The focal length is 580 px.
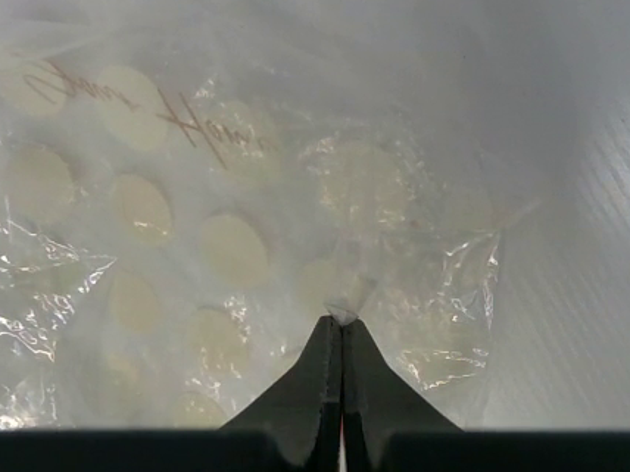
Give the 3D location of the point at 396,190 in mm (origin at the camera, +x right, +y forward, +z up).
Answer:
(26, 180, 14)

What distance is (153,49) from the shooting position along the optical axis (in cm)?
20.1

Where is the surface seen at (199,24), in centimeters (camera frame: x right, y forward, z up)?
(-3.8, 19.4, 7.0)

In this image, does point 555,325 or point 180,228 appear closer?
point 555,325

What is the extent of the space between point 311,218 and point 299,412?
0.11 m

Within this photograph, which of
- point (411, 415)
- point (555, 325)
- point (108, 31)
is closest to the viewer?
point (411, 415)

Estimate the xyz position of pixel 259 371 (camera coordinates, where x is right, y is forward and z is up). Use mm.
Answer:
(-21, 220, -52)

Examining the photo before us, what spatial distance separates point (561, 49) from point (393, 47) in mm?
48

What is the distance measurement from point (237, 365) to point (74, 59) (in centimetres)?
12.7

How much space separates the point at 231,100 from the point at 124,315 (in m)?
0.10

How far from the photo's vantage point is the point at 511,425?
0.19 meters

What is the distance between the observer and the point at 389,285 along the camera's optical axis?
0.612ft

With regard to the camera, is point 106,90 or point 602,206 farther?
point 106,90

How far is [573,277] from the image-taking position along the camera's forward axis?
0.17m

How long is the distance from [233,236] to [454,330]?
83 millimetres

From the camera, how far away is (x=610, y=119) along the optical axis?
0.16m

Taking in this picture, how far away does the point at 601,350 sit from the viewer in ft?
0.57

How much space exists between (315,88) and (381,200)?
41 millimetres

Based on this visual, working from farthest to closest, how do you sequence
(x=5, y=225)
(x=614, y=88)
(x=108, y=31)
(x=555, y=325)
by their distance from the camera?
(x=5, y=225)
(x=108, y=31)
(x=555, y=325)
(x=614, y=88)

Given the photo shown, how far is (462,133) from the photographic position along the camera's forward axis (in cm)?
17.3

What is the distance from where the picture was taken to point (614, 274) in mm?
168

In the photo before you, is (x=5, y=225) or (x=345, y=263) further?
(x=5, y=225)

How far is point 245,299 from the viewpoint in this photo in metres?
0.21
